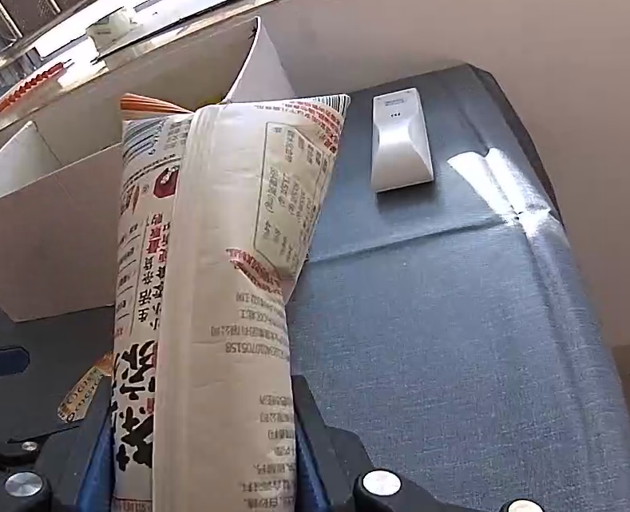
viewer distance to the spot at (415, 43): 18.4 in
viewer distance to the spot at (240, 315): 4.1 in
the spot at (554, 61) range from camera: 18.2 in
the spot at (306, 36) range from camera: 18.6 in
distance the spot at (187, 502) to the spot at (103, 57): 27.3 in
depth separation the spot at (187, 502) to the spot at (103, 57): 21.2 in
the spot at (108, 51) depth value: 25.5 in
